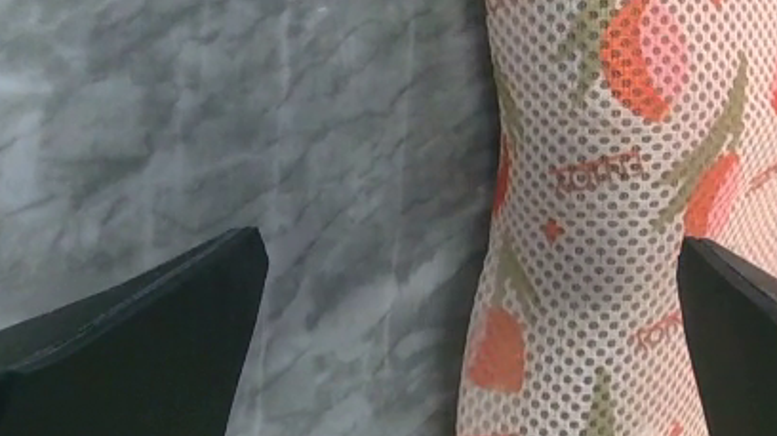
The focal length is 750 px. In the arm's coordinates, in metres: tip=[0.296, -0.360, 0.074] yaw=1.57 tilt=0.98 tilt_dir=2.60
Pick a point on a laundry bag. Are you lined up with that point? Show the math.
Laundry bag: pixel (654, 61)
Spot straight below the gripper: (343, 211)
Error right in the image ≈ 0.052 m
Error up in the image ≈ 0.039 m
Image right, in the arm's axes = (cos(yaw), sin(yaw)) = (cos(1.57), sin(1.57)) = (0.001, 1.000)
Image up, in the arm's axes = (-sin(yaw), cos(yaw)) = (-1.000, 0.001)
Move = error right × image right + error up × image up = 0.052 × (0.001, 1.000) + 0.039 × (-1.000, 0.001) = (-0.039, 0.052) m
Target = tip + move = (0.296, -0.360) + (-0.039, 0.052) = (0.257, -0.308) m
Distance to move = √((-0.039)² + 0.052²) = 0.065 m
Lined up (within 0.02 m)? 0.065 ≥ 0.02, so no
